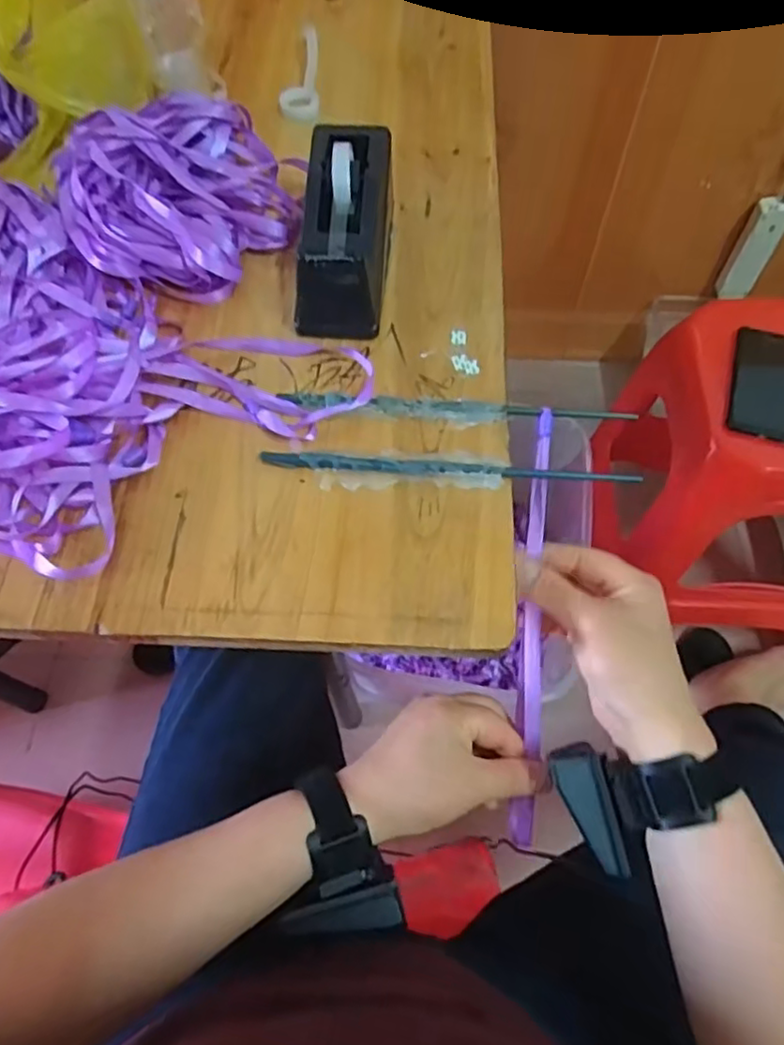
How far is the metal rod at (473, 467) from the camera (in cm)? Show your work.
Edges: (259, 459), (642, 481)
Actual size ~ 23.9 cm
Size in pixels = sqrt((642 - 259)**2 + (481 - 459)**2) = 384 px
Focal length ~ 650 px
Distance = focal length * actual size / size in pixels = 650 * 23.9 / 384 = 40.5 cm
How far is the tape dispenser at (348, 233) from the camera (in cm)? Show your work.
Edges: (355, 125), (334, 339)
Actual size ~ 15.3 cm
Size in pixels = sqrt((355 - 334)**2 + (339 - 125)**2) = 215 px
Distance = focal length * actual size / size in pixels = 650 * 15.3 / 215 = 46.3 cm
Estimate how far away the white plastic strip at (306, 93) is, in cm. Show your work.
Edges: (305, 26), (305, 122)
Actual size ~ 8.8 cm
Size in pixels = 122 - 26 = 96 px
Distance = focal length * actual size / size in pixels = 650 * 8.8 / 96 = 59.6 cm
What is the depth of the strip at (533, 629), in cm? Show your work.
Edges: (544, 408), (522, 849)
Actual size ~ 28.7 cm
Size in pixels = sqrt((544 - 522)**2 + (849 - 408)**2) = 442 px
Distance = focal length * actual size / size in pixels = 650 * 28.7 / 442 = 42.2 cm
